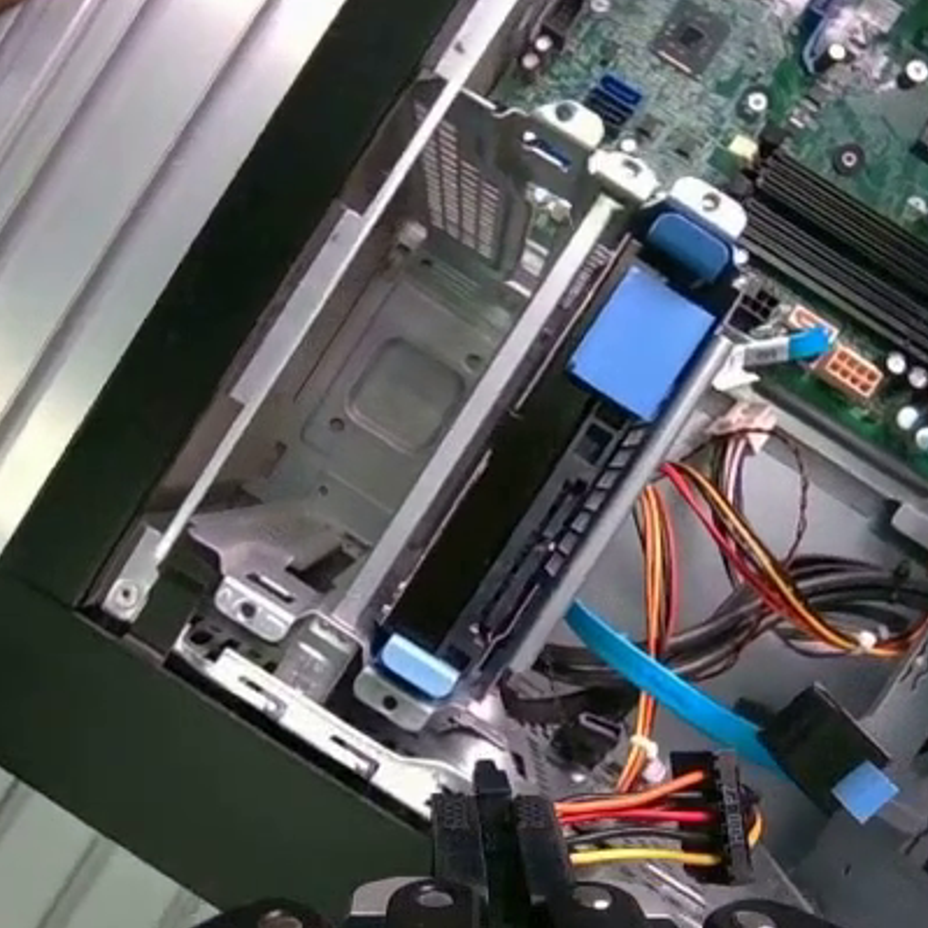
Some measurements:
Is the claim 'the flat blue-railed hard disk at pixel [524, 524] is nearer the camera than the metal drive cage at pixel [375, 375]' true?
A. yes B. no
A
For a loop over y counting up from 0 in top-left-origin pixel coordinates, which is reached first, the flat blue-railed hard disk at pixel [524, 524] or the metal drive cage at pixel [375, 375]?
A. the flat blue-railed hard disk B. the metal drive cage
B
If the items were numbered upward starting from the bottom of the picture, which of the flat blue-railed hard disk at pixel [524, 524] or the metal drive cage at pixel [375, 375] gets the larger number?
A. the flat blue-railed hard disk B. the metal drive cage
B
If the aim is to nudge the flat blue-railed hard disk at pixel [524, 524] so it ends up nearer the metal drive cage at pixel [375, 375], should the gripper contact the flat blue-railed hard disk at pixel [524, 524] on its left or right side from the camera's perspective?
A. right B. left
A
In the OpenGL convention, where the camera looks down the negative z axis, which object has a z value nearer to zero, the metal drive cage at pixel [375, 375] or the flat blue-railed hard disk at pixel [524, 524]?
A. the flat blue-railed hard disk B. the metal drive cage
A
